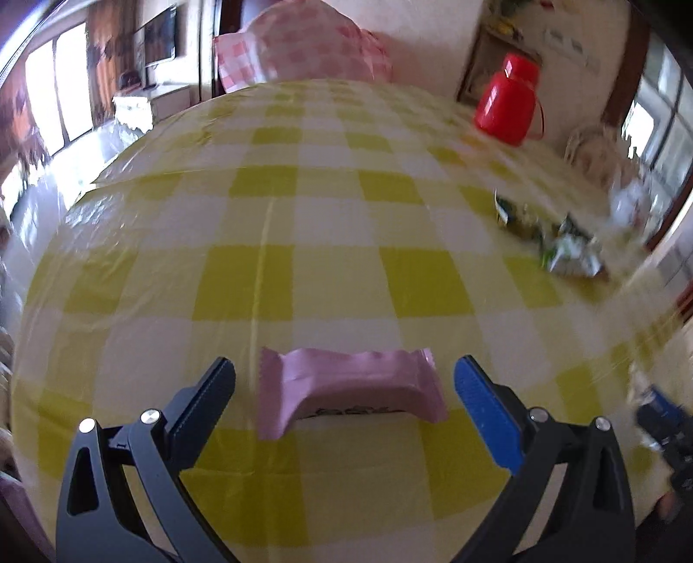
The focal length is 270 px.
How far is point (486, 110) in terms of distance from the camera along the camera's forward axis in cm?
46.2

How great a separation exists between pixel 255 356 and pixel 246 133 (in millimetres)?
284

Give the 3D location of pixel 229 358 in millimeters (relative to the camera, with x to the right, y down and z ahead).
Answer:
(-57, 36, 119)

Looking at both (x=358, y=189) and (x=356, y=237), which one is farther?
(x=358, y=189)

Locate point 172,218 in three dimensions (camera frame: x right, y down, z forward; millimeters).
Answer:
(-134, -51, 171)

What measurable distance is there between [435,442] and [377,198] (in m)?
0.189

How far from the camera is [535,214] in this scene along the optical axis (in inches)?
10.83

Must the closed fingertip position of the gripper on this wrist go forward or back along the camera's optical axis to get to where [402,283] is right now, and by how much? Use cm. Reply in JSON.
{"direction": "forward", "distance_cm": 3.5}

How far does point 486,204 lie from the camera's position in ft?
0.836

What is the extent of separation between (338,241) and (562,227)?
9.91 inches

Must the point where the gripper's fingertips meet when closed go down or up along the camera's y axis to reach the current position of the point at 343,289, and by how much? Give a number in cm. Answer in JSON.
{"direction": "up", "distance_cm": 3.2}

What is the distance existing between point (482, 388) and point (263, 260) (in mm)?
137

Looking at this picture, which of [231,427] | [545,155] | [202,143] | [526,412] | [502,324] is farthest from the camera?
[545,155]

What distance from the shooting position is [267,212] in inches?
7.36

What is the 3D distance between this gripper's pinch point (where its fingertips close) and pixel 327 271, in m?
0.054

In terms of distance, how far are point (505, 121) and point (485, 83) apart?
2.376 feet

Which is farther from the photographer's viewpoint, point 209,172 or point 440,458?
point 209,172

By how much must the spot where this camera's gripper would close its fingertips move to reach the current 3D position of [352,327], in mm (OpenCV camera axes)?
(4, -12, 10)

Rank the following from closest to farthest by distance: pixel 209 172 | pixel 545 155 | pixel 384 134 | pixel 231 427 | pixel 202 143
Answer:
pixel 231 427, pixel 209 172, pixel 202 143, pixel 384 134, pixel 545 155

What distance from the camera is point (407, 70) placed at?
92.0 centimetres

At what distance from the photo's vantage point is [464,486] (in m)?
0.093

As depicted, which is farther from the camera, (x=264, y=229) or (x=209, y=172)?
(x=209, y=172)

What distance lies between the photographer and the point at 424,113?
0.466 meters

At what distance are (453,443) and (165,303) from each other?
0.174 m

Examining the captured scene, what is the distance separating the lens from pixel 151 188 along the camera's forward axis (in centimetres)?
19.1

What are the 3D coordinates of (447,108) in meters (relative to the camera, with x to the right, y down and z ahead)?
(0.278, -0.485, 0.577)

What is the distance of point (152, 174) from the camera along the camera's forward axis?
207mm
